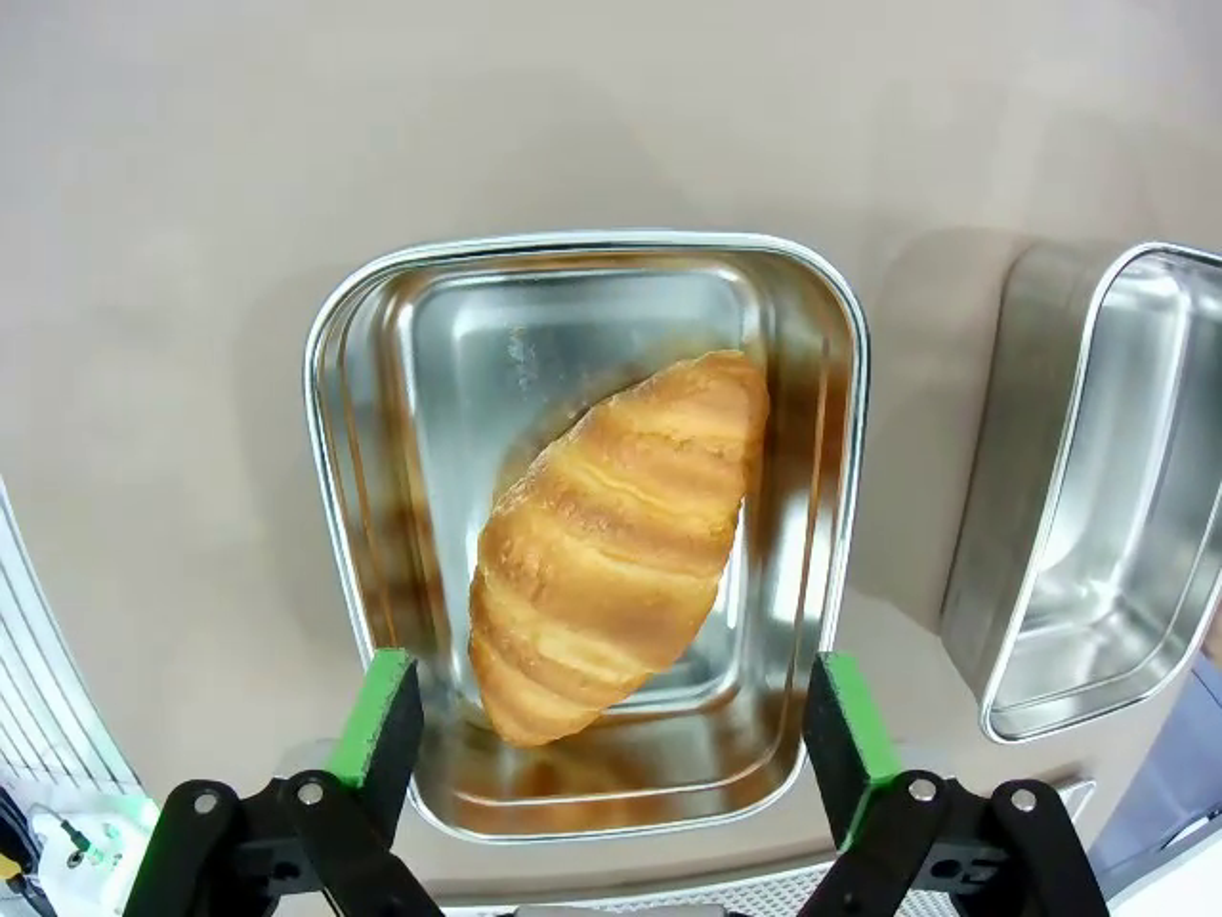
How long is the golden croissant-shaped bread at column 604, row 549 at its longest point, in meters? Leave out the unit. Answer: 0.122
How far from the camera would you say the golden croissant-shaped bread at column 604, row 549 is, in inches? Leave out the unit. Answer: 7.0
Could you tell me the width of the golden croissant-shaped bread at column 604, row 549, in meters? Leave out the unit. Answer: 0.067
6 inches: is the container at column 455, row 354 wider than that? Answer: no
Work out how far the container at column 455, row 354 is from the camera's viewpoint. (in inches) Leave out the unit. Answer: 7.7
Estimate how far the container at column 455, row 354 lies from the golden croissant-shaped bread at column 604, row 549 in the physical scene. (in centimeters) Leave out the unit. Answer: 7.1
